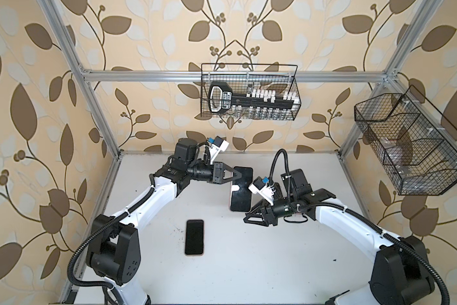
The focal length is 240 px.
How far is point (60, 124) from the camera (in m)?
0.847
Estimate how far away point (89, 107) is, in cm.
102.8
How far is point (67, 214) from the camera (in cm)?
88.3
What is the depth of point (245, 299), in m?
0.799
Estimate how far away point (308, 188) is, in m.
0.687
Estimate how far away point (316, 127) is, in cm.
113.5
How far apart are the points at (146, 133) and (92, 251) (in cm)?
77.4
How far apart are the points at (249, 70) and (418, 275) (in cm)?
80.9
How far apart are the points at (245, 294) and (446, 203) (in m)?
0.676
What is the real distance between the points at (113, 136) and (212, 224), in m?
0.676
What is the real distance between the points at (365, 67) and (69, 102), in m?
1.143
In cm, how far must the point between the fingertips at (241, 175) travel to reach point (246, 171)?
2.2
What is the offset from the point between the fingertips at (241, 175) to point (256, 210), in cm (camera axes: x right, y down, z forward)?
4.4, 10.5, -3.0
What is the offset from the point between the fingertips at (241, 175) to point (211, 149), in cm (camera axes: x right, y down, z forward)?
-9.6, -8.2, -1.4
